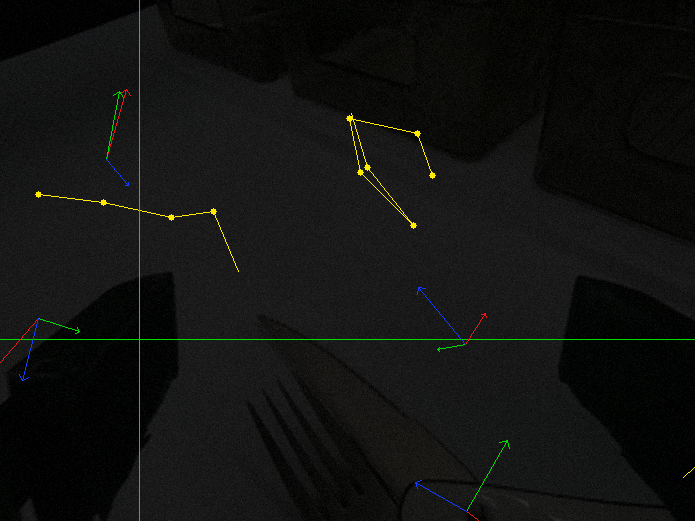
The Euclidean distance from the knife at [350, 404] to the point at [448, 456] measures 3.4 centimeters.
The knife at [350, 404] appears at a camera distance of 15.6 centimeters.
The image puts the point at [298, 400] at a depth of 16.0 centimeters.
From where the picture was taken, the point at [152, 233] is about 23.6 centimeters away.
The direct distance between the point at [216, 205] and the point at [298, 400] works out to 12.7 centimeters.
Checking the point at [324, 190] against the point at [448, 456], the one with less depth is the point at [448, 456].
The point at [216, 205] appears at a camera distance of 24.6 centimeters.
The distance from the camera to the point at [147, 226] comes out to 24.1 centimeters.
